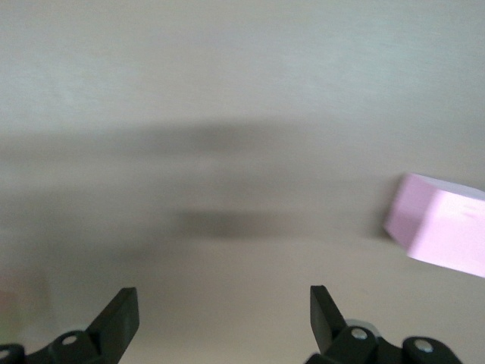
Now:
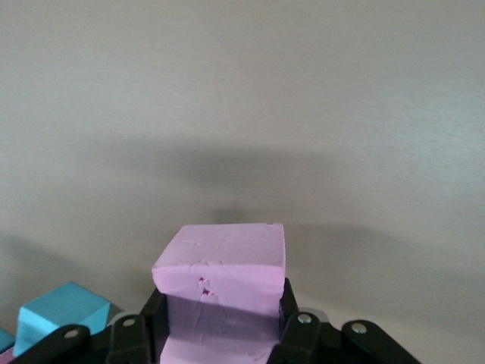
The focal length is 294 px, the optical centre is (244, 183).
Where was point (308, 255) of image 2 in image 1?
[101, 151]
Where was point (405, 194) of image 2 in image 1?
[152, 78]
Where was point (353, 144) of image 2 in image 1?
[101, 45]
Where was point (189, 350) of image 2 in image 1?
out of view
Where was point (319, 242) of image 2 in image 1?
[105, 138]
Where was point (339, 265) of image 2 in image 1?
[126, 153]
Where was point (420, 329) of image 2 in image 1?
[197, 188]
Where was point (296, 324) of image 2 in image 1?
on the gripper
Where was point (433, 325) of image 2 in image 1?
[204, 182]
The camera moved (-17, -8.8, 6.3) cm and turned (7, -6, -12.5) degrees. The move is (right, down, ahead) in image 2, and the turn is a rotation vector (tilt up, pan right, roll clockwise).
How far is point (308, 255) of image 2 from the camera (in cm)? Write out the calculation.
Same point in image 1: (101, 151)
Lens distortion: small
Corrected for the turn = (101, 151) rotated by (-7, 6, 12.5) degrees = (144, 162)
Disparity in x = 144 - 308 = -164 px
Pixels from centre = 144 - 244 = -100 px
Depth = (focal length · move right - pixels from centre · move ahead) / disparity = (294 · (-17) - (-100) · 6.3) / (-164) = (-4998 - (-630)) / (-164) = -4368 / (-164) = 26.6 cm
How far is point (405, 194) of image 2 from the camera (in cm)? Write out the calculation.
Same point in image 1: (152, 78)
Lens distortion: small
Corrected for the turn = (152, 78) rotated by (-7, 6, 12.5) degrees = (207, 106)
Disparity in x = 207 - 405 = -198 px
Pixels from centre = 207 - 244 = -37 px
Depth = (focal length · move right - pixels from centre · move ahead) / disparity = (294 · (-17) - (-37) · 6.3) / (-198) = (-4998 - (-233.1)) / (-198) = -4764.9 / (-198) = 24.1 cm
